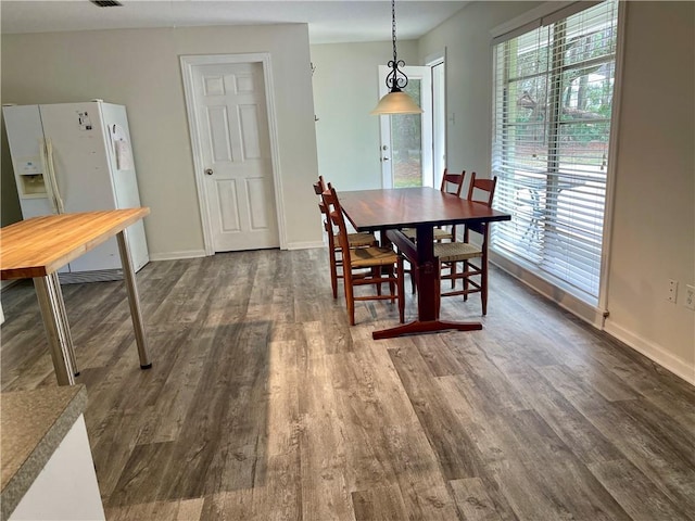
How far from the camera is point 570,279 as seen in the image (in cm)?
335

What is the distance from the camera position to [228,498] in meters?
1.75

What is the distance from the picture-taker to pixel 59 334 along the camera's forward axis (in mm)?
1802

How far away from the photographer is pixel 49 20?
165 inches

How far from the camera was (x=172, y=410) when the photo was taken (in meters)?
2.33

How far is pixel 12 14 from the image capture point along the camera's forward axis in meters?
3.94

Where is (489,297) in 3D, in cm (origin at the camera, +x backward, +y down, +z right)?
(-362, 28, 104)

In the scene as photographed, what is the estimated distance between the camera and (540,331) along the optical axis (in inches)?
118

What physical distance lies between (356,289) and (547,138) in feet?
5.92

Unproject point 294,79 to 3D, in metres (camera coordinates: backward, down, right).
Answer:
(-4.99, -1.83, -0.53)

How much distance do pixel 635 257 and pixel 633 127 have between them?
69 centimetres

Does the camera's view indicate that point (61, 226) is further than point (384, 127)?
No

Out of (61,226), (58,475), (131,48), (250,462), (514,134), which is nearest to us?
(58,475)

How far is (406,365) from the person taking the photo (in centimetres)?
267

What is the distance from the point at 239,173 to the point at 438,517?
14.0ft

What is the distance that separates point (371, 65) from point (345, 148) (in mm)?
1092

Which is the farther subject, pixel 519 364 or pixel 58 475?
pixel 519 364

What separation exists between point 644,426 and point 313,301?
7.53 ft

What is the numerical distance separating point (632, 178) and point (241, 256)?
373 centimetres

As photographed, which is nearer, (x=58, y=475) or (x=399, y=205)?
(x=58, y=475)

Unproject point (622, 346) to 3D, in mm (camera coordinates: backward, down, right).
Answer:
(-2732, 478, 1524)

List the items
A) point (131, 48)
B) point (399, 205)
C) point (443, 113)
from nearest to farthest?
point (399, 205) → point (131, 48) → point (443, 113)

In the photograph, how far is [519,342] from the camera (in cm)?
286
